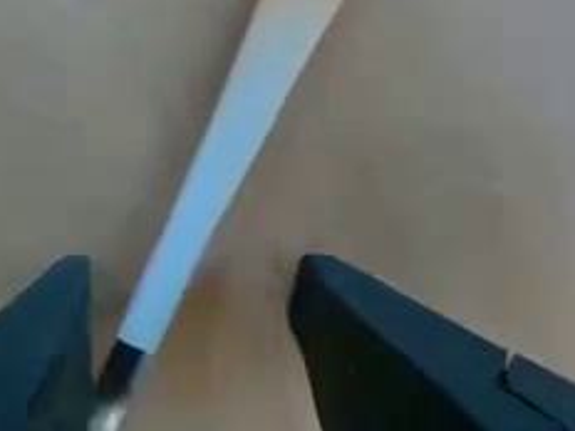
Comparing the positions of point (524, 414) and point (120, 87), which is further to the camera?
point (120, 87)

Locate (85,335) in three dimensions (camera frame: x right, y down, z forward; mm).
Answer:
(-22, 13, 85)

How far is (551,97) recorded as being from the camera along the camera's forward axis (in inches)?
4.12

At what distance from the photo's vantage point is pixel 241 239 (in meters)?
0.102

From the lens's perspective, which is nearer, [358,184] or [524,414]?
[524,414]

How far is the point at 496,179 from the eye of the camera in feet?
0.347

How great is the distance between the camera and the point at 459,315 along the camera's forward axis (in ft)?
0.359

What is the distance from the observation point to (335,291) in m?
0.095

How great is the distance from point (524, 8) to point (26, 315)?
69 mm

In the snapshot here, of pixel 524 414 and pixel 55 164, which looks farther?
pixel 55 164

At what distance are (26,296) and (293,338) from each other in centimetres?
3.6

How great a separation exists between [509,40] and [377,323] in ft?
0.131

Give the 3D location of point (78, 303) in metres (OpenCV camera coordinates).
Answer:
(-0.023, 0.010, 0.087)

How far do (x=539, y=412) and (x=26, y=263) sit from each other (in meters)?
0.060

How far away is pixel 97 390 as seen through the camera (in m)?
0.103

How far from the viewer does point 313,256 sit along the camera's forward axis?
106 mm

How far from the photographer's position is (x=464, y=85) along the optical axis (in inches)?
4.03

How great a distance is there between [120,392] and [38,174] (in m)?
0.030

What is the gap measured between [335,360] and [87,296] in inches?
1.15

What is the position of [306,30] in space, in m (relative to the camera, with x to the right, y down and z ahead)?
(0.002, -0.022, 0.096)

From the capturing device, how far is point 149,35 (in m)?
0.094
